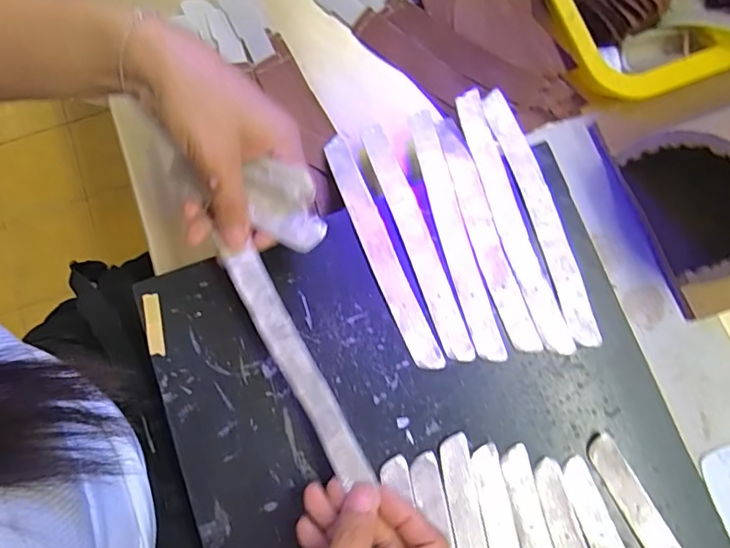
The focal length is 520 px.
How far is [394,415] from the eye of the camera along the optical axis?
0.332m

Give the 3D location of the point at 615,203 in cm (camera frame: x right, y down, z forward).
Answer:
(19.6, -5.5, 40.4)

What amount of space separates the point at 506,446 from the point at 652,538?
98 millimetres

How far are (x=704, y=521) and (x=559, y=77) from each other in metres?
0.320

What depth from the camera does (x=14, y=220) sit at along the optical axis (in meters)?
1.200

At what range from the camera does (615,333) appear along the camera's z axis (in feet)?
1.114

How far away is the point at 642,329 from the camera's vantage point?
37.8 cm

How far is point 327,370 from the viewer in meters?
0.337

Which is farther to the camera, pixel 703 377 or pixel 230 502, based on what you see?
pixel 703 377

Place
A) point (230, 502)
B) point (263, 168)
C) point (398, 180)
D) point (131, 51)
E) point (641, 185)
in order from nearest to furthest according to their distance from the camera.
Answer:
point (131, 51)
point (263, 168)
point (230, 502)
point (398, 180)
point (641, 185)

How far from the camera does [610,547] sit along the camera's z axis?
0.310 m

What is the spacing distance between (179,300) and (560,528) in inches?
11.08

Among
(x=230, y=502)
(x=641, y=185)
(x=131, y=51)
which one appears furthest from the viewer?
(x=641, y=185)

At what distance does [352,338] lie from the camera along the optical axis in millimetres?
342

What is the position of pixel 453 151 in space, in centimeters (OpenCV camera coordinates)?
(6.4, -8.8, 37.3)

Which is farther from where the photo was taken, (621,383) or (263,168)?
(621,383)

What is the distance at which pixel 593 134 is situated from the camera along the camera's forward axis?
40.9 centimetres

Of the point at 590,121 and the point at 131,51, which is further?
the point at 590,121

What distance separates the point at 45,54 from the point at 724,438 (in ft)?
1.615

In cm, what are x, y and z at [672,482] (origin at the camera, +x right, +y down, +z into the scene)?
(19.0, 12.9, 31.9)

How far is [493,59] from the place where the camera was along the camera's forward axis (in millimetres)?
407

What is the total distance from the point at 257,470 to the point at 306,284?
123mm

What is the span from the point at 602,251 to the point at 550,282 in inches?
3.31
